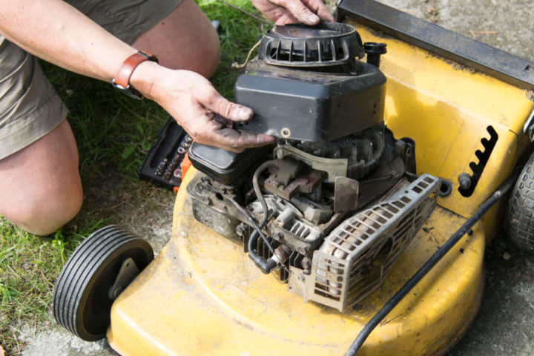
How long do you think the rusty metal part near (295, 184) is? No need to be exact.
0.1 m
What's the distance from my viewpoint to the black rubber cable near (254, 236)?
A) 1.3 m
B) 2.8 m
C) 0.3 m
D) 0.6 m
A) 1.3 m
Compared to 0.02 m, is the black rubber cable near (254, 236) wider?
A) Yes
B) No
B) No
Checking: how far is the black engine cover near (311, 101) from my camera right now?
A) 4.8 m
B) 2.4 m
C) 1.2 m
C) 1.2 m
